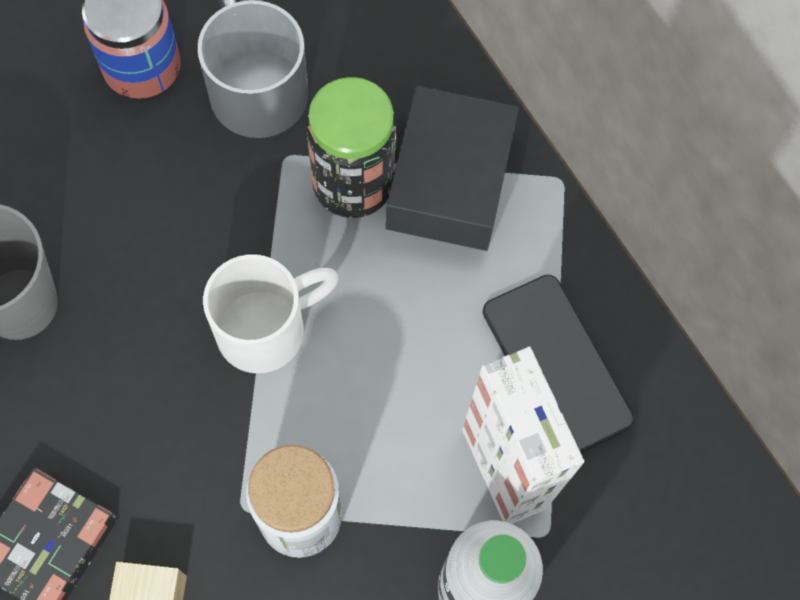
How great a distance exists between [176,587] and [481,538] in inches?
9.62

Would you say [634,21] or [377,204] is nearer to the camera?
[377,204]

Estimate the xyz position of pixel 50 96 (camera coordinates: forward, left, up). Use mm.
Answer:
(1090, 309, 180)

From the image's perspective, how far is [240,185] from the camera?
106.6cm

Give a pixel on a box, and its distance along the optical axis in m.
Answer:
[451,168], 1.018 m

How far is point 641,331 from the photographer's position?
3.383ft

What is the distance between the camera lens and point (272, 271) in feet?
3.20

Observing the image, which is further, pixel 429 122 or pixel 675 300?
pixel 675 300

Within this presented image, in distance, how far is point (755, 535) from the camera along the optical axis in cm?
97.7

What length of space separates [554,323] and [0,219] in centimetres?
45.1

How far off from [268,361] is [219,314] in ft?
0.20

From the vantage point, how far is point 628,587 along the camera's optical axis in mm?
962

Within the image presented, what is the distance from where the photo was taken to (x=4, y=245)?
0.99 metres

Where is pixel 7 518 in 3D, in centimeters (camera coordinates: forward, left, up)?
(94.0, 30.0, -16.7)

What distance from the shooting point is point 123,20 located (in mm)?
1005

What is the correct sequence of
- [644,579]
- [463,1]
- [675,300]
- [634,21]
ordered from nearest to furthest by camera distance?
[644,579] → [634,21] → [675,300] → [463,1]

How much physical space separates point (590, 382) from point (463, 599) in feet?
0.82

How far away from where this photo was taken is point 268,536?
0.89m
